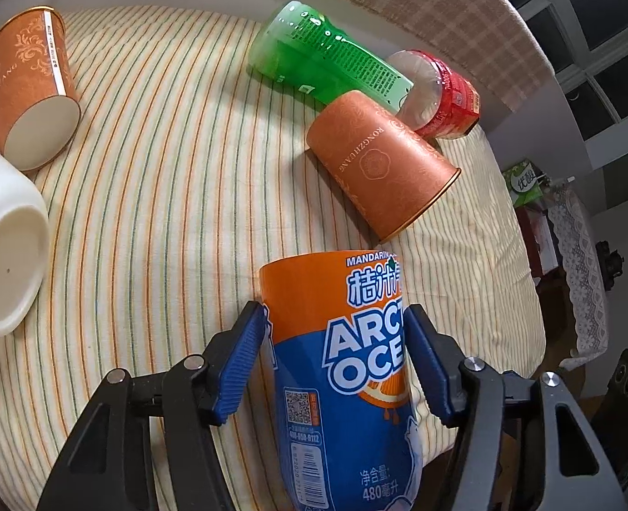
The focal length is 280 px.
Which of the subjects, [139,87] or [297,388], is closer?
[297,388]

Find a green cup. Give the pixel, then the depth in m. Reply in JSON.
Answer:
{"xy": [326, 58], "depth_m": 0.155}

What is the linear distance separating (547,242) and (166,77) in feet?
3.42

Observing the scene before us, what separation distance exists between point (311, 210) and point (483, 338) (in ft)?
0.67

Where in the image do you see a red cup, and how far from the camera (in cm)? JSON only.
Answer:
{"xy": [445, 95], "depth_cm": 17.9}

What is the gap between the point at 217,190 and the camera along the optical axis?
147 mm

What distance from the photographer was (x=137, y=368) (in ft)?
0.34

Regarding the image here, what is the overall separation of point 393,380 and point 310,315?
39mm

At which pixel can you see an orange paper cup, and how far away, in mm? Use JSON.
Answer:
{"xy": [381, 163], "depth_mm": 142}

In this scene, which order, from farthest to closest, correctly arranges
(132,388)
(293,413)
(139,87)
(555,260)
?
(555,260) → (139,87) → (293,413) → (132,388)

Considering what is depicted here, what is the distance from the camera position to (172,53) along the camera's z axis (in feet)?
0.50

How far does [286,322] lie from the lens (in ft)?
0.33

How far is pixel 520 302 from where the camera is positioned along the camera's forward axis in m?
0.28

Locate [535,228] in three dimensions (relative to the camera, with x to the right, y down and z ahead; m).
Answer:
(0.750, -0.081, 0.731)

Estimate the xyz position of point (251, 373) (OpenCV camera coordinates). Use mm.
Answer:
(-32, 59, 129)

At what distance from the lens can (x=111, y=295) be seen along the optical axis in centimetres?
10.6

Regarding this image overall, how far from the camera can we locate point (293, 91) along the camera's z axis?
0.647 ft

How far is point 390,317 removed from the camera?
0.10 m

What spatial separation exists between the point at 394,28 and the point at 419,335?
32.8 cm

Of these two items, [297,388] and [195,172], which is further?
[195,172]
